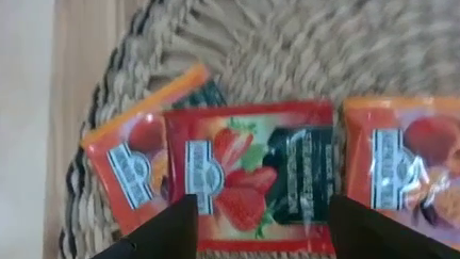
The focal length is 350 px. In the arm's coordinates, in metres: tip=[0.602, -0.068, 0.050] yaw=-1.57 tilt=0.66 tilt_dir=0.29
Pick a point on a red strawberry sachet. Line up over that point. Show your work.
Red strawberry sachet: at (252, 151)
Where the gripper would land: (279, 216)
Error right in the picture ≈ -0.009 m
Error up in the picture ≈ 0.027 m
Picture right, in the arm's axes = (cos(yaw), sin(yaw)) = (cos(-1.57), sin(-1.57)) = (0.001, -1.000)
Picture up, in the arm's axes = (-sin(yaw), cos(yaw)) = (1.000, 0.001)
Move = error right * picture right + error up * picture up = -0.009 * (0.001, -1.000) + 0.027 * (1.000, 0.001) = (0.027, 0.009) m
Target = tip + move = (0.602, -0.068) + (0.027, 0.009) = (0.629, -0.059) m
Length of the move = sqrt(0.027^2 + 0.009^2) = 0.028 m
Already lined up (within 0.02 m)? 0.028 >= 0.02, so no
